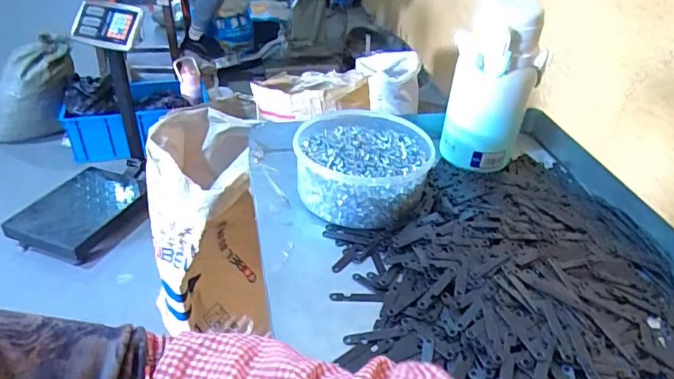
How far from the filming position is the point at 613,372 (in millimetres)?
370

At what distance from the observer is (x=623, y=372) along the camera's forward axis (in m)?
0.374

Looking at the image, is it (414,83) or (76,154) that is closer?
(76,154)

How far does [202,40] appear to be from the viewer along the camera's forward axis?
245.6 centimetres

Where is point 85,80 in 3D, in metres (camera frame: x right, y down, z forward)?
(-0.986, -0.425, 1.930)

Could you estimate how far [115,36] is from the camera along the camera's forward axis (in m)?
1.475

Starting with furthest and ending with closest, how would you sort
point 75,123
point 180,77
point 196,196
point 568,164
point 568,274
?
point 180,77 → point 75,123 → point 196,196 → point 568,164 → point 568,274

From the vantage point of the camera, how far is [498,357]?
1.213 feet

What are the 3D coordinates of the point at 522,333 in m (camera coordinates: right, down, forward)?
(0.144, 0.111, 0.382)

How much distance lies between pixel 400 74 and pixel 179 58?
3.347 ft

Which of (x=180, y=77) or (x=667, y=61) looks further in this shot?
(x=180, y=77)

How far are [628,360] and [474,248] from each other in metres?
0.147

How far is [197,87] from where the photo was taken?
84.67 inches

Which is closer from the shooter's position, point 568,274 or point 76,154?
point 568,274

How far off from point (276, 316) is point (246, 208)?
0.912m

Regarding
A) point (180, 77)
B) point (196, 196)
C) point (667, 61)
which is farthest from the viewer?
point (180, 77)

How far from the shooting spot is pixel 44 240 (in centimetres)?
153.2

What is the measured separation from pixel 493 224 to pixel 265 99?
100.6 cm

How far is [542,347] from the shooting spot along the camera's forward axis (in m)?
0.373

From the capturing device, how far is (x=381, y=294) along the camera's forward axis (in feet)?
1.453

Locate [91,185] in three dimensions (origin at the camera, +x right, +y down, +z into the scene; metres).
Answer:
(-0.895, -0.015, 1.794)

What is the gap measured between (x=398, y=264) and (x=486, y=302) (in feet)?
0.290

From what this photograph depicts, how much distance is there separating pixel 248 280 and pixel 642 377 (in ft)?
3.540
